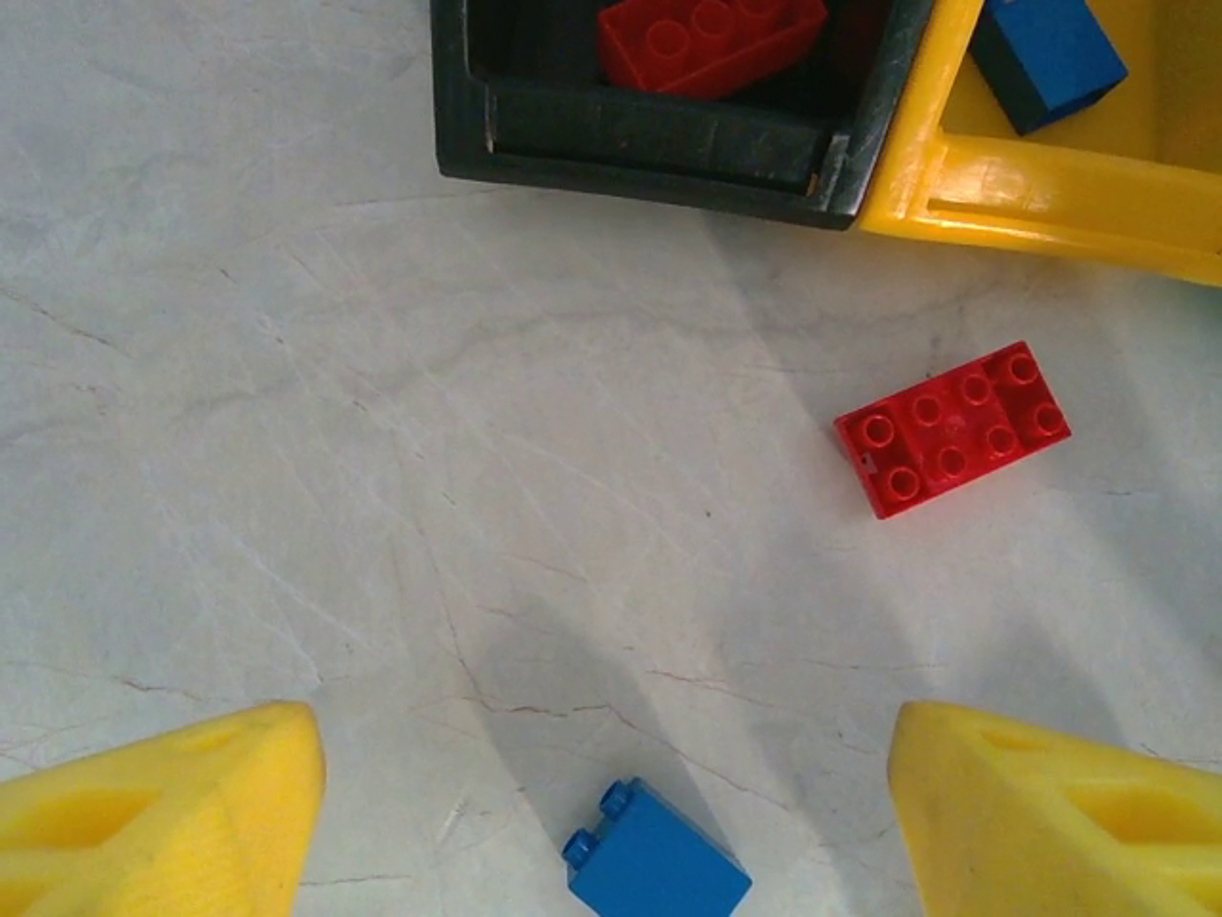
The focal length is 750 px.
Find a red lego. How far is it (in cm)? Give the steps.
Position in the image: (955, 430)
Opposite edges: (929, 378), (974, 479)
Size in pixels = √((974 - 929)² + (479 - 378)²) = 111 px
Real size ≈ 3.2 cm
Distance = focal length × real size / size in pixels = 750 × 3.2 / 111 = 21.6 cm
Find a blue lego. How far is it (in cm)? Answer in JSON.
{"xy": [655, 877], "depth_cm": 19.5}
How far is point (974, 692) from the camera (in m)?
0.223
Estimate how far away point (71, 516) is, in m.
0.216
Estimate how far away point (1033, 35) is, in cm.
23.7
